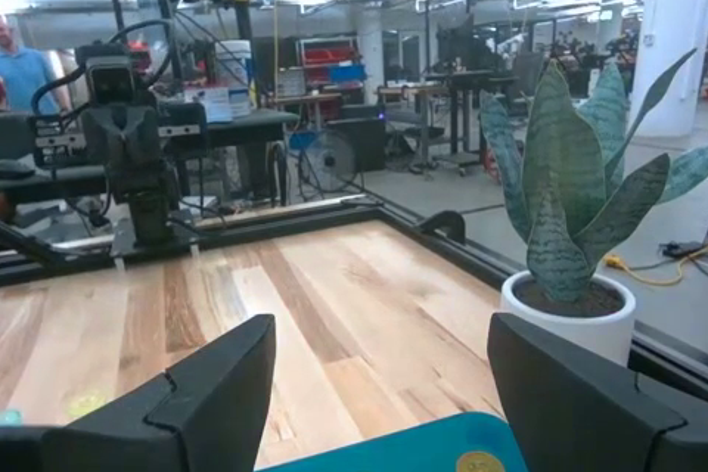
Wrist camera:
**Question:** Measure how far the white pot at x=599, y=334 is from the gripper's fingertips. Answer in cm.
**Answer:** 28.2 centimetres

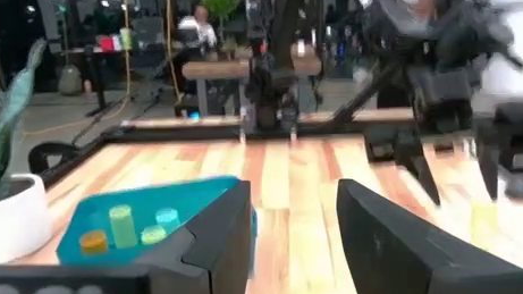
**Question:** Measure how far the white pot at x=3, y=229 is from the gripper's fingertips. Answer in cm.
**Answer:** 44.1 centimetres

